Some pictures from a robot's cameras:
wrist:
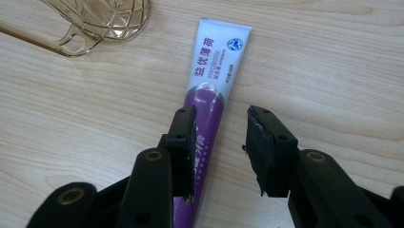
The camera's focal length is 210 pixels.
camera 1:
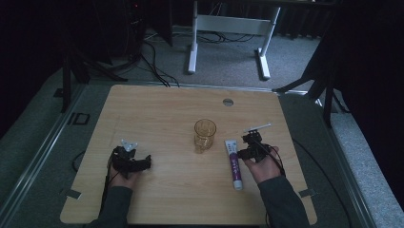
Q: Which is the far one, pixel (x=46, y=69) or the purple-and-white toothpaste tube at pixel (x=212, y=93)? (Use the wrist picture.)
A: pixel (x=46, y=69)
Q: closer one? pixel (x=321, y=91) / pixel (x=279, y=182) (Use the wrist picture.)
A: pixel (x=279, y=182)
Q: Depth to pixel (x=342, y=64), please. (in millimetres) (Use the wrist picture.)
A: 177 millimetres
